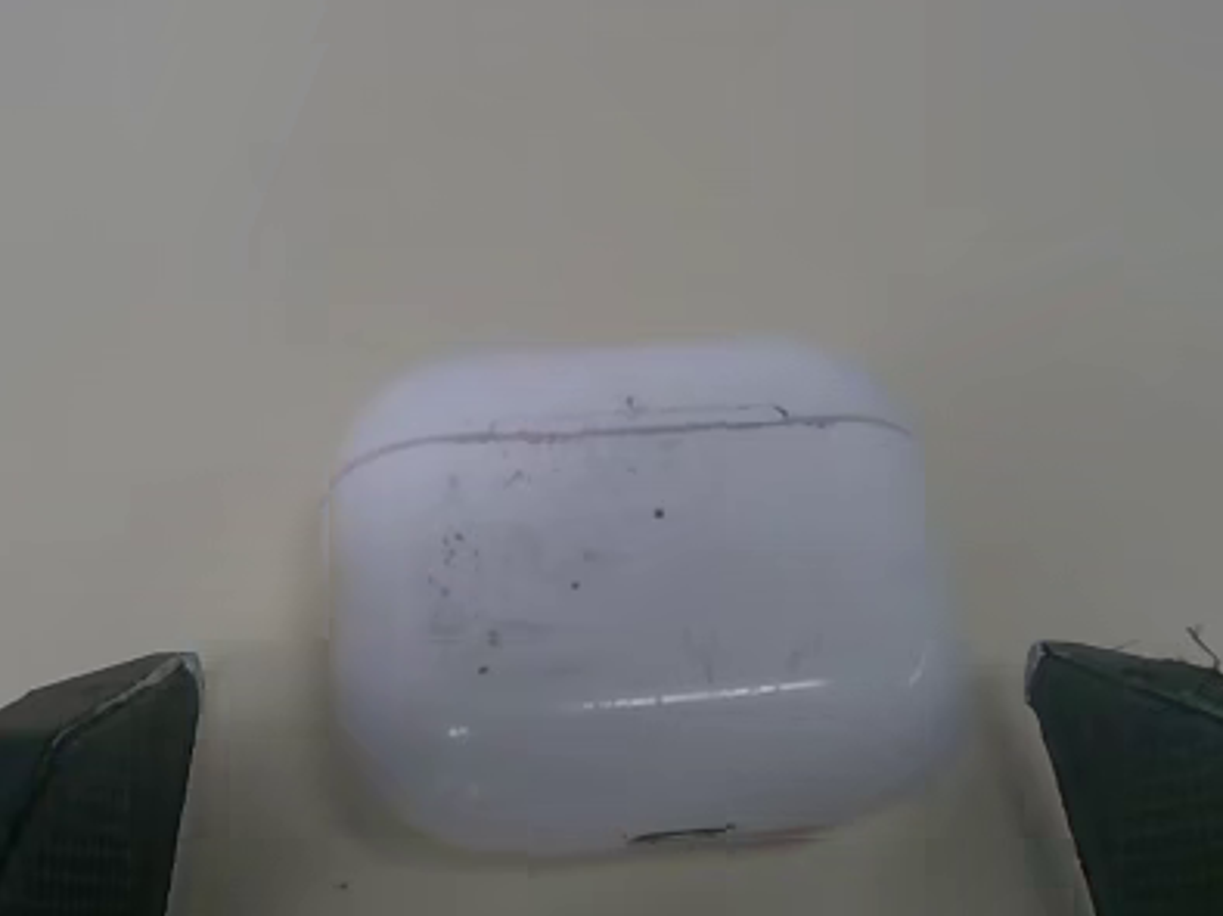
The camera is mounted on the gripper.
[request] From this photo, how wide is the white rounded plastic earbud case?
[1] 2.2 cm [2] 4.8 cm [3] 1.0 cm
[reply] 2
